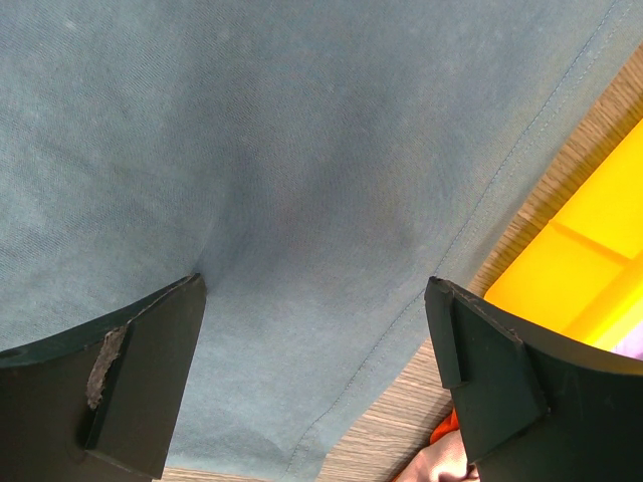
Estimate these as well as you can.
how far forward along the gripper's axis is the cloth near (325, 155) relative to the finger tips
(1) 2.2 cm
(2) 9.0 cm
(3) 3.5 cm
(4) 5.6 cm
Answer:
(3)
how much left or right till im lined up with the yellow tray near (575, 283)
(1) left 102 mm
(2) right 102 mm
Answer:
(2)
